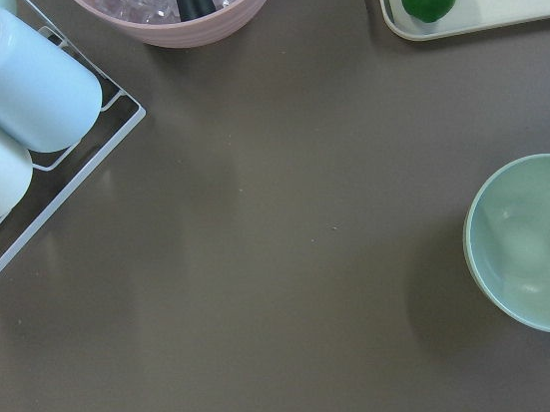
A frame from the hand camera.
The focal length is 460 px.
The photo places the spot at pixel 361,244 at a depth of 401mm.
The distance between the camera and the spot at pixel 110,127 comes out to 429mm.
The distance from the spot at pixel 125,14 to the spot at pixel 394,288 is 327mm.
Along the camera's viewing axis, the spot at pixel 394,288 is 394mm out.
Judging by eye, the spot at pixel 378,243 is 401mm from the camera.
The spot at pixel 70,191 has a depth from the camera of 421mm.
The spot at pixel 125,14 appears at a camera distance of 395mm.
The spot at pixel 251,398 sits 387mm from the camera.
